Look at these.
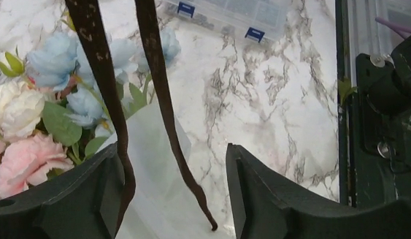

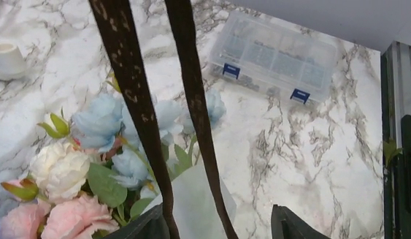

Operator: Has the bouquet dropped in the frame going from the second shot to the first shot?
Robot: No
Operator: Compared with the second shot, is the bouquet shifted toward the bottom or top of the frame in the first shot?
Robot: Top
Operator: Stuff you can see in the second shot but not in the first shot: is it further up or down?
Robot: Up
